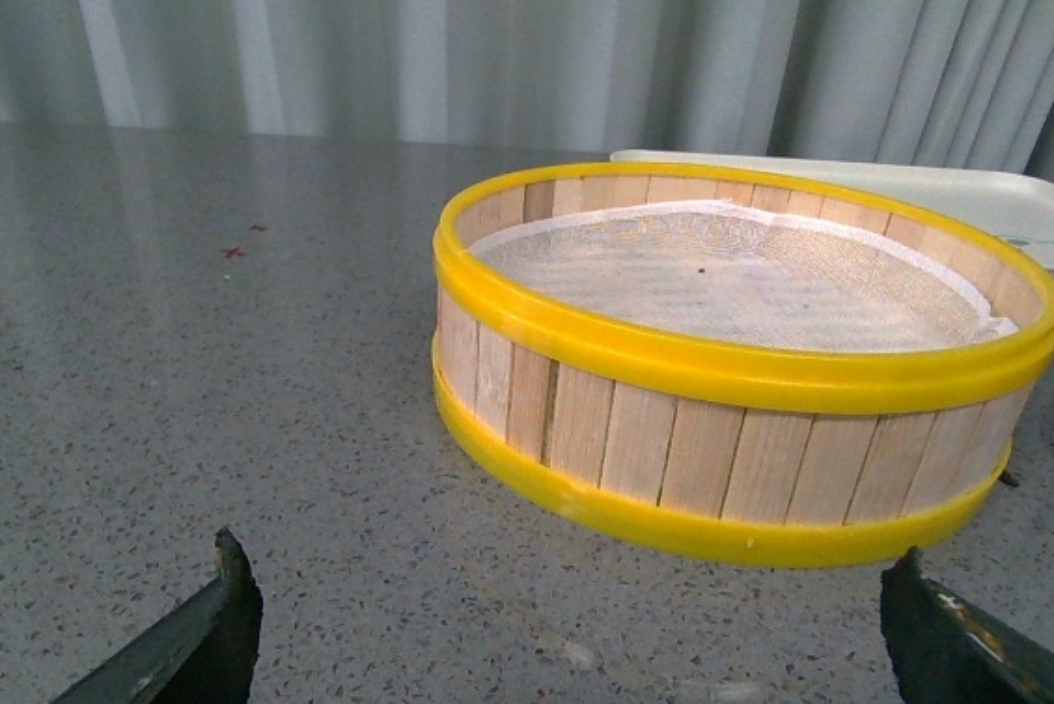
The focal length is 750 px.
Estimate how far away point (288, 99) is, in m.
0.69
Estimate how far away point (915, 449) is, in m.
0.20
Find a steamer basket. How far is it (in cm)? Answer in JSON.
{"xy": [698, 447], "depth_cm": 20.1}
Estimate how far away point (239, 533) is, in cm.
21.8
